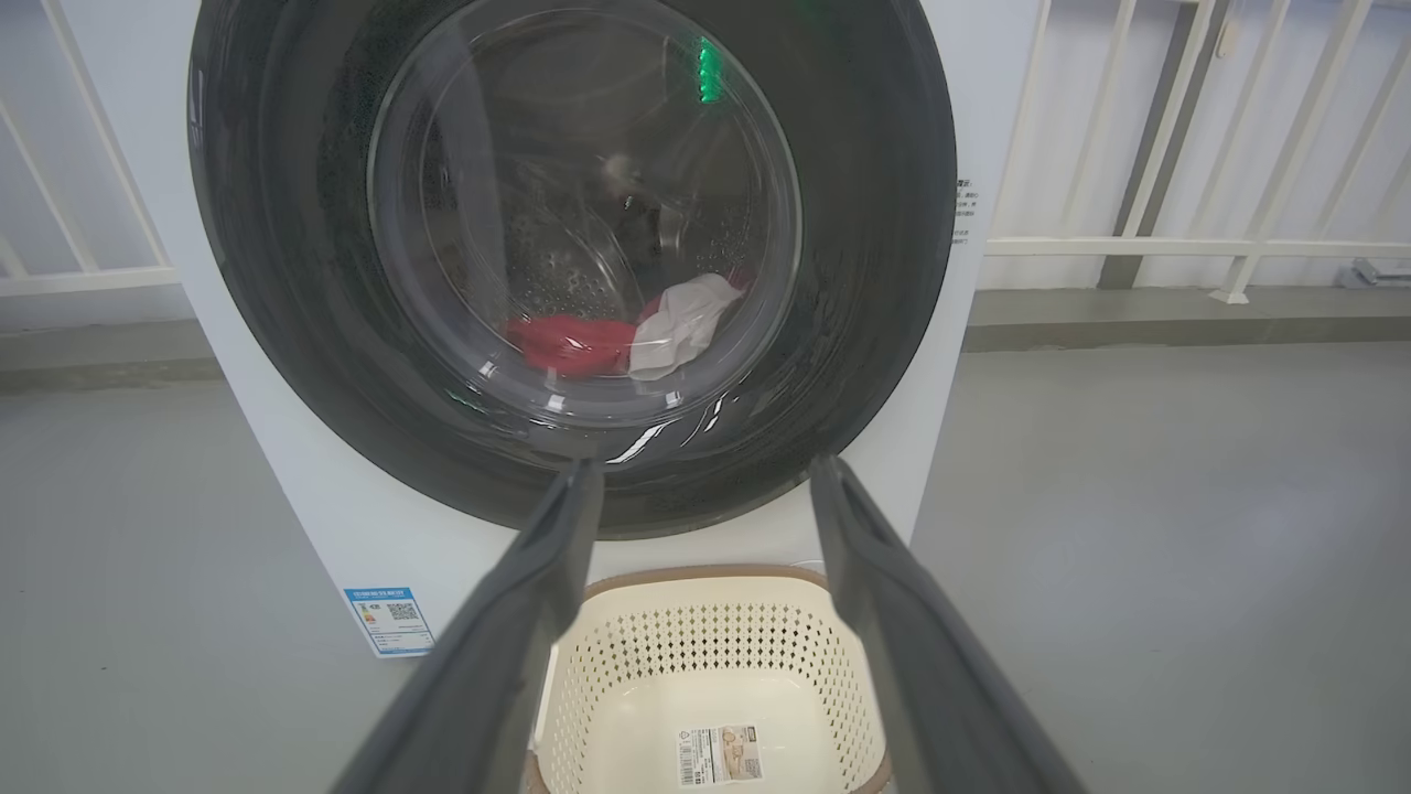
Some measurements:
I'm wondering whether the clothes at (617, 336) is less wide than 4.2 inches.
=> Yes.
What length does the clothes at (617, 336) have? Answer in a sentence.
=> I make the clothes at (617, 336) about 4.5 inches.
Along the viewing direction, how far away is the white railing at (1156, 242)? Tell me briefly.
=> Estimated at 49.2 inches.
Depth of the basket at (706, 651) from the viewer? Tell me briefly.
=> Somewhere near 23.0 inches.
